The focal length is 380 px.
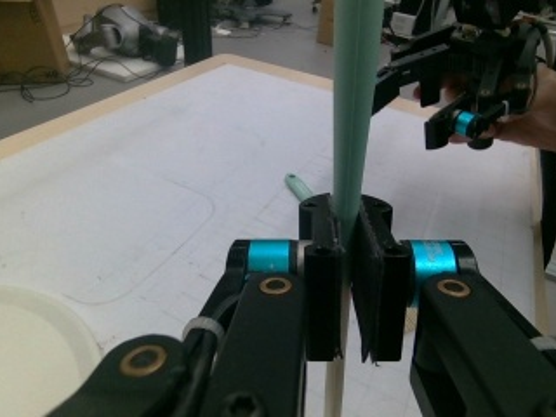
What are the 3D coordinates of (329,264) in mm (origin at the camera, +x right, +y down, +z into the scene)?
(11, 12, 79)

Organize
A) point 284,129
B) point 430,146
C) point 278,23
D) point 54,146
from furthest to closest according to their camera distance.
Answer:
point 278,23 → point 284,129 → point 54,146 → point 430,146

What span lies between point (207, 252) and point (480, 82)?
9.89 inches

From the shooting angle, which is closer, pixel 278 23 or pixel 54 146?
pixel 54 146

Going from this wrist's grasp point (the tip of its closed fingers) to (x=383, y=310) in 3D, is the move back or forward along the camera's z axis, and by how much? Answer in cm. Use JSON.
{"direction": "back", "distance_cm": 3.4}

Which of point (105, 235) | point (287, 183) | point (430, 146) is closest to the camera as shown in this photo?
point (430, 146)

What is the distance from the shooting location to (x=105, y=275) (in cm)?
28.7

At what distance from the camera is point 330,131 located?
494 mm

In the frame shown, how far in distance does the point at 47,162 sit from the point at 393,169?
14.48 inches

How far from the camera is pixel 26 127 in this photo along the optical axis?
1709 millimetres

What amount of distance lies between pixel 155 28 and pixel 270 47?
0.86m

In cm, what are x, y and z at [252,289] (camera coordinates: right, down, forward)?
(-0.4, 1.5, 7.0)

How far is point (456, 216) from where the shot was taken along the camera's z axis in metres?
0.37

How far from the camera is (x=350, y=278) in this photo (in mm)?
99

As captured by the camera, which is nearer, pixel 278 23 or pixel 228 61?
pixel 228 61

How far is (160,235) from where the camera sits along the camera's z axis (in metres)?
0.32

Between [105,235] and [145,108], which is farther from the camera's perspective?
[145,108]

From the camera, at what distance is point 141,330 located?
0.828 feet

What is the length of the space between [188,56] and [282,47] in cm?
165.8

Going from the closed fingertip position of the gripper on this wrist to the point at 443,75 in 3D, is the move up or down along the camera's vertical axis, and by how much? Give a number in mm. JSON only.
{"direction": "up", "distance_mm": 117}

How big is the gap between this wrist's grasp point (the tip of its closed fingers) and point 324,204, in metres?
0.01

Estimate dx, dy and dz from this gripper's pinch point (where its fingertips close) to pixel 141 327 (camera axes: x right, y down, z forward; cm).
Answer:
(-10.7, 7.1, 14.2)

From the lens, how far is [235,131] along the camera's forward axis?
476 mm

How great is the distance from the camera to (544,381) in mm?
47

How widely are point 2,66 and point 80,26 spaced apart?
0.72 m

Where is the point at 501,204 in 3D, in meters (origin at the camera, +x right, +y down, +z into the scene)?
(0.241, -0.005, 0.389)

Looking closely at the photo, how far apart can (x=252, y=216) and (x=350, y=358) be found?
0.16 metres
